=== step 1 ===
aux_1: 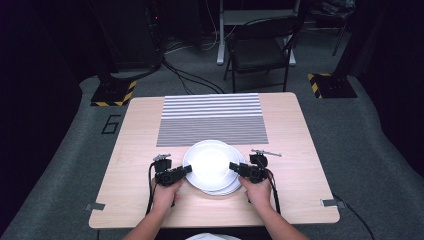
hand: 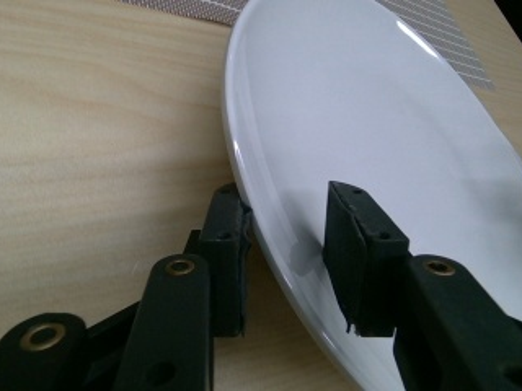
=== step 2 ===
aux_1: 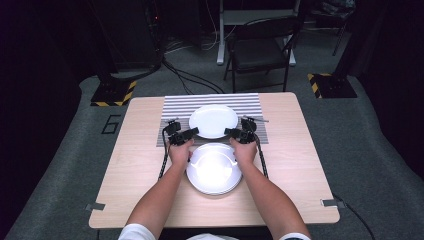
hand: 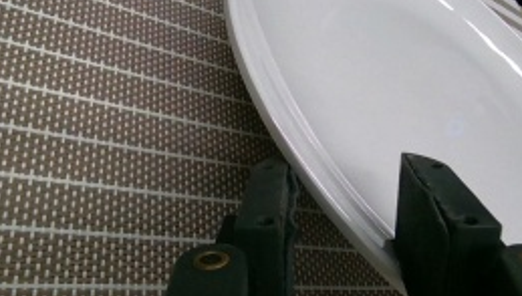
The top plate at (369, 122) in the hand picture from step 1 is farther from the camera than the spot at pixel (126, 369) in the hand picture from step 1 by 147 millimetres.
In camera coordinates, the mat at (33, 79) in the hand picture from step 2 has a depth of 124 millimetres.
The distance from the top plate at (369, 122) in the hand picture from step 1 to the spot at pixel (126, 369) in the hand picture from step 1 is 178 millimetres.
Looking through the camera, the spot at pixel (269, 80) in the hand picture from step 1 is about 155 millimetres away.
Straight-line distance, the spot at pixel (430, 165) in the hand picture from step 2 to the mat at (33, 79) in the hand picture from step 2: 104 millimetres.
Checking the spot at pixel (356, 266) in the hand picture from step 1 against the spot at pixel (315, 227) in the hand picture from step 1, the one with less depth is the spot at pixel (356, 266) in the hand picture from step 1.
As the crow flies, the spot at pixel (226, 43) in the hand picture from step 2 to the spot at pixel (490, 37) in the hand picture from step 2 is 141 millimetres.
